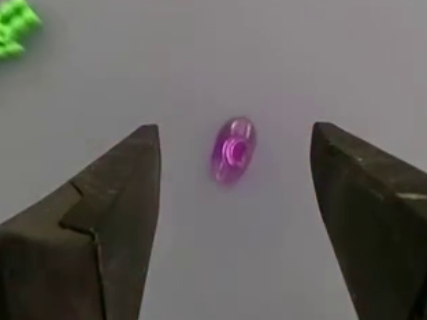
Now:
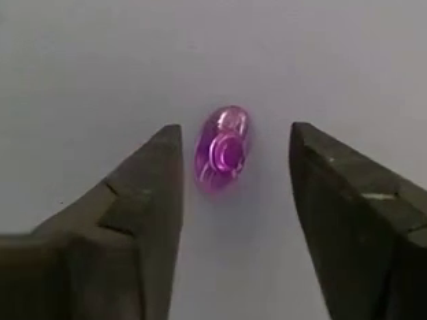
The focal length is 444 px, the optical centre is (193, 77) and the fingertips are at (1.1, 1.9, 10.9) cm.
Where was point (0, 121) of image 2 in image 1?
[69, 127]
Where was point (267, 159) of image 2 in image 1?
[269, 159]
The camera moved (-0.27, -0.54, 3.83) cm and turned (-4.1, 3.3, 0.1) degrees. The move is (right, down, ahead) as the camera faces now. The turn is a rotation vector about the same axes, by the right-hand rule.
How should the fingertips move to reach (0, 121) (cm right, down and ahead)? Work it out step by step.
Match in image 1: (69, 127)
Lens distortion: small
Without the rotation = (69, 127) rotated by (4.1, -3.3, -0.1) degrees = (42, 96)
Disparity in x = 42 - 0 = 42 px
Pixels from centre = 42 - 193 = -151 px
Depth = (focal length × move right - pixels from centre × move ahead) / disparity = (444 × (-0.27) - (-151) × 3.83) / 42 = (-119.88 - (-578.33)) / 42 = 458.45 / 42 = 10.9 cm
Right of the camera = (x - centre x) × depth / focal length = (0 - 193) × 10.9 / 444 = -4.7 cm
Down from the camera = (y - centre y) × depth / focal length = (121 - 77) × 10.9 / 444 = 1.1 cm
Offset = (right, down, depth) - fingertips = (-4.7, 1.1, 10.9) - (1.1, 1.9, 10.9) = (-5.8, -0.8, 0.0) cm
If I closed now, would that point be between the fingertips? no
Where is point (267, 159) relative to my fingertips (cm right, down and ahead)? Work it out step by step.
Match in image 1: (269, 159)
Lens distortion: small
Without the rotation = (269, 159) rotated by (4.1, -3.3, -0.1) degrees = (242, 126)
Disparity in y = 126 - 159 = -33 px
Pixels from centre = 126 - 77 = 49 px
Depth = (focal length × move down - pixels from centre × move ahead) / disparity = (444 × (-0.54) - 49 × 3.83) / (-33) = (-239.76 - 187.67) / (-33) = -427.43 / (-33) = 13.0 cm
Right of the camera = (x - centre x) × depth / focal length = (267 - 193) × 13.0 / 444 = 2.2 cm
Down from the camera = (y - centre y) × depth / focal length = (159 - 77) × 13.0 / 444 = 2.4 cm
Offset = (right, down, depth) - fingertips = (2.2, 2.4, 13.0) - (1.1, 1.9, 10.9) = (1.1, 0.5, 2.1) cm
If I closed now, would that point be between the fingertips? no
